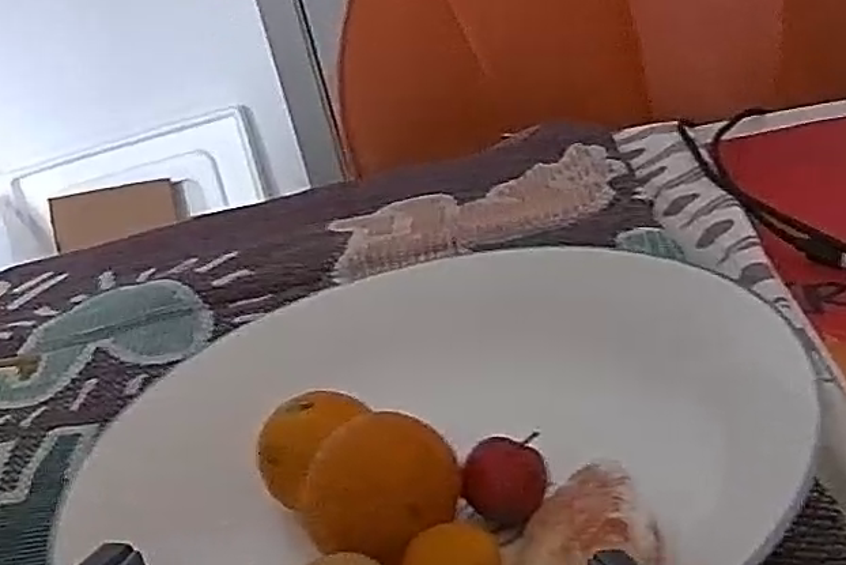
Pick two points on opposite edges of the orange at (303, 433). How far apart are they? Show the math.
Actual size ~ 3.3 cm
Edges: (266, 485), (333, 393)
Size in the image = sqrt((333 - 266)**2 + (485 - 393)**2) = 114 px
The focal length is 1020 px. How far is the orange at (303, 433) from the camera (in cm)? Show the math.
Distance from the camera = focal length * actual size / size in the image = 1020 * 3.3 / 114 = 29.5 cm
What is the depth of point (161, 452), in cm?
30.5
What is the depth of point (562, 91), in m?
0.776
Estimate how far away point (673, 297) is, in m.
0.297
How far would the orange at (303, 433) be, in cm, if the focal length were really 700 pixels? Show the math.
Distance from the camera = focal length * actual size / size in the image = 700 * 3.3 / 114 = 20.3 cm
